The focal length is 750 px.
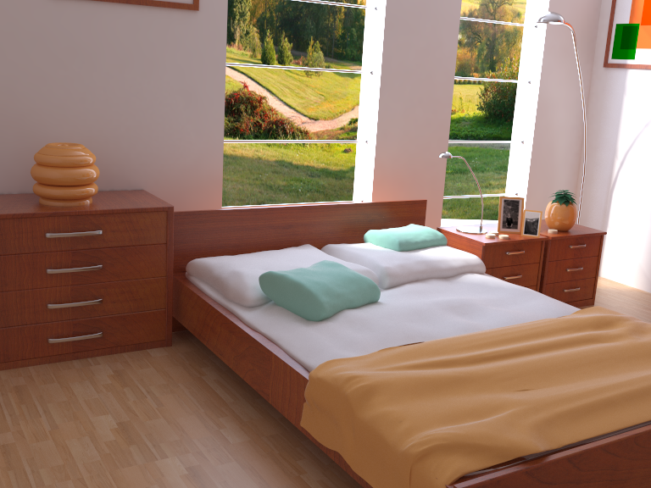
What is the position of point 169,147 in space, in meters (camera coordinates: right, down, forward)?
(-0.73, -0.45, 3.50)

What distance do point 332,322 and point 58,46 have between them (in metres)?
1.65

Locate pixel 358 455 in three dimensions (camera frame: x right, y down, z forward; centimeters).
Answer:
(9, 58, 209)

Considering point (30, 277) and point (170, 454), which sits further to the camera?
point (30, 277)

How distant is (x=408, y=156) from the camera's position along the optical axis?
4.22 meters

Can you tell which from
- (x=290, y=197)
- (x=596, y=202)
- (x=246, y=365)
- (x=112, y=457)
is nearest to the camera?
(x=112, y=457)

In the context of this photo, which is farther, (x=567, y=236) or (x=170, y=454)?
(x=567, y=236)

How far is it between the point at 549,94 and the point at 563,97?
123 millimetres

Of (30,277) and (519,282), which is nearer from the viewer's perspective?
(30,277)

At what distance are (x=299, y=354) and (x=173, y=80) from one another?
159 centimetres

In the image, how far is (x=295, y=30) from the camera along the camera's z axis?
233 inches

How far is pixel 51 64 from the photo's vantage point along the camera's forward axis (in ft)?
10.4

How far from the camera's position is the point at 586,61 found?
477cm

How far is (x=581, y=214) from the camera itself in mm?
4978

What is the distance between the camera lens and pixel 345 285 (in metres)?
2.93

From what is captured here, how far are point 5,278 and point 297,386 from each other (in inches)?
49.9

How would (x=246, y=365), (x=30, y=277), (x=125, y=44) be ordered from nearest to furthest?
(x=246, y=365) → (x=30, y=277) → (x=125, y=44)

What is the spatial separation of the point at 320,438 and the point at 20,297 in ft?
4.54

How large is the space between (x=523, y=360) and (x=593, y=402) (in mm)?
304

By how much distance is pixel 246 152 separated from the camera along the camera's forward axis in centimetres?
598

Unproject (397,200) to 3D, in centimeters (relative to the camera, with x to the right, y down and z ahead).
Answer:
(41, -25, 425)

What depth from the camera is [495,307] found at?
10.1ft

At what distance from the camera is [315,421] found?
229cm
